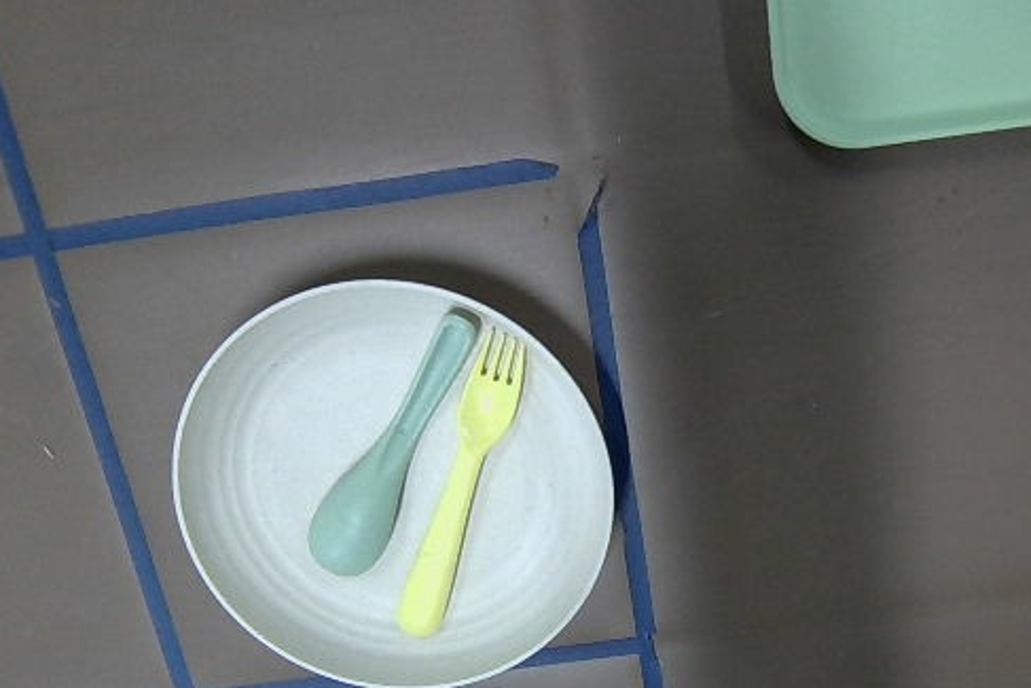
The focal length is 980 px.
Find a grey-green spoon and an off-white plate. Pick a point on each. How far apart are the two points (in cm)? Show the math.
Grey-green spoon: at (384, 477), depth ≈ 46.6 cm
Off-white plate: at (267, 460), depth ≈ 46.5 cm
Offset in the image plane ≈ 5.6 cm
Depth offset = 46.6 - 46.5 = 0.1 cm
Straight-line distance = √(offset in the image plane² + depth offset²) = √(5.6² + 0.1²) = 5.6 cm
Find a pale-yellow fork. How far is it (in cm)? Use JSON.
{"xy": [462, 481], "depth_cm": 46.2}
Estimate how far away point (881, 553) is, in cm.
48.2
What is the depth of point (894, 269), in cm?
43.8
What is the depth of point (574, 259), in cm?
43.6
